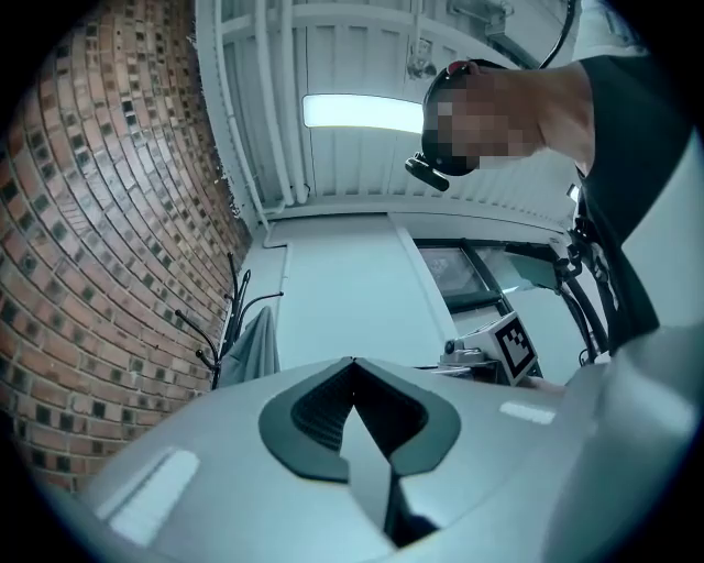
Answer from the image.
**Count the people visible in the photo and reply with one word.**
One

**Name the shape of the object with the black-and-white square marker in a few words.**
A white cube or box

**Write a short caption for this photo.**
Fisheye view of a person in a brick-walled room

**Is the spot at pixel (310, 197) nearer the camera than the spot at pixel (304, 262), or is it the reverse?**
the spot at pixel (304, 262)

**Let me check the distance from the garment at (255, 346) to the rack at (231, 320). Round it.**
23 cm

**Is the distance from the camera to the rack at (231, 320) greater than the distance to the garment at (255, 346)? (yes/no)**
yes

